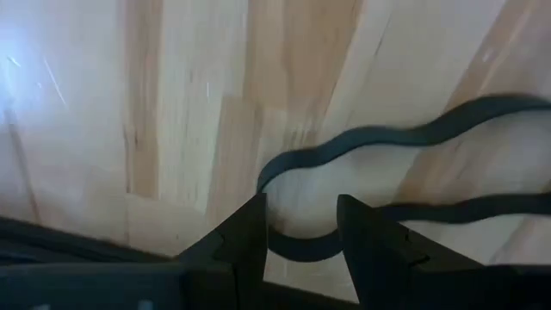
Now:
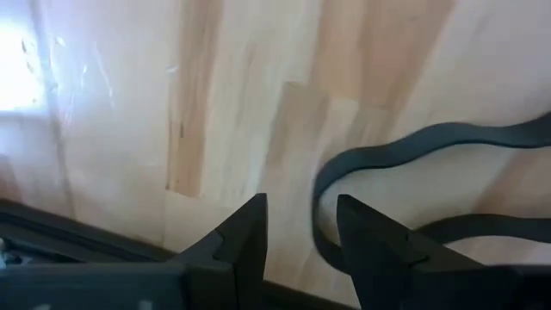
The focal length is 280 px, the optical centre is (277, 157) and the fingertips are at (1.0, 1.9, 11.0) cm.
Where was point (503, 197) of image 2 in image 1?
[417, 187]
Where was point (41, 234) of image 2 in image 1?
[7, 241]
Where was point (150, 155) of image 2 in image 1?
[108, 162]
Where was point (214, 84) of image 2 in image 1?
[161, 97]
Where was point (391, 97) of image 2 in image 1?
[314, 106]
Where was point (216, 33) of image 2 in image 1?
[159, 51]
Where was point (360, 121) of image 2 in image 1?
[290, 128]
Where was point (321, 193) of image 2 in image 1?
[263, 191]
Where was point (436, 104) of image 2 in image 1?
[353, 111]
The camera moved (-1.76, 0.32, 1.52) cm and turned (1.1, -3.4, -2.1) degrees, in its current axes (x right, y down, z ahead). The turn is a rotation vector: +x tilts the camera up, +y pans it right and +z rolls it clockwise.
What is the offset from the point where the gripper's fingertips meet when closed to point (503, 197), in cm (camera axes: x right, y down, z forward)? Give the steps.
In image 1: (417, 187)
Lens distortion: small
Corrected for the turn = (417, 187) rotated by (-1.1, 3.4, 2.1) degrees = (437, 199)
Shift in x = 437 - 503 = -66 px
Pixels from centre = 437 - 277 = 160 px
Depth = (focal length * move right - pixels from centre * move ahead) / shift = (280 * (-1.76) - 160 * 1.52) / (-66) = (-492.8 - 243.2) / (-66) = -736 / (-66) = 11.2 cm
Right of the camera = (x - centre x) * depth / focal length = (503 - 277) * 11.2 / 280 = 9.0 cm
Down from the camera = (y - centre y) * depth / focal length = (197 - 157) * 11.2 / 280 = 1.6 cm
From the fingertips = (right, down, depth) - fingertips = (9.0, 1.6, 11.2) - (1.0, 1.9, 11.0) = (8.0, -0.3, 0.2) cm
Would the fingertips close on that exact spot? no
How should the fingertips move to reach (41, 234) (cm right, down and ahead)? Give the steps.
In image 1: (7, 241)
Lens distortion: small
Corrected for the turn = (7, 241) rotated by (-1.1, 3.4, 2.1) degrees = (33, 233)
Shift in x = 33 - 41 = -8 px, too small to triangulate
Depth ~ 15.9 cm
Right of the camera ~ -13.6 cm
Down from the camera ~ 4.4 cm
From the fingertips = (right, down, depth) - fingertips = (-13.6, 4.4, 15.9) - (1.0, 1.9, 11.0) = (-14.6, 2.5, 4.9) cm
Would the fingertips close on that exact spot? no
